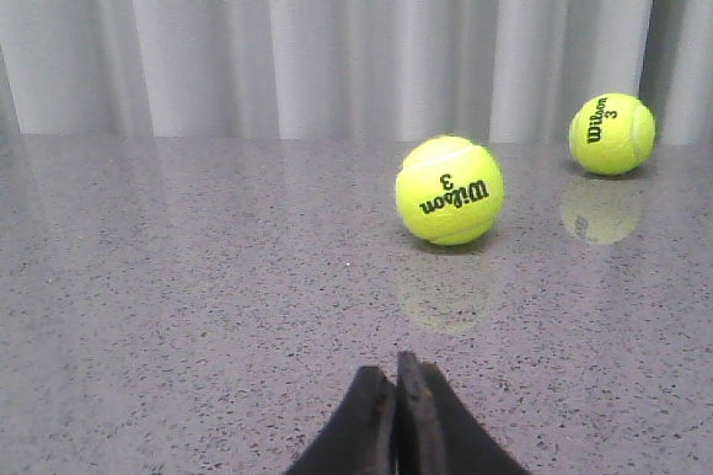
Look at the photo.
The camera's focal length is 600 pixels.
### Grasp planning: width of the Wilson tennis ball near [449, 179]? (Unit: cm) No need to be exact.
My estimate is 6 cm.

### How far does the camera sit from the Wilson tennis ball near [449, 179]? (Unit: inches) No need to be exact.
Around 14 in.

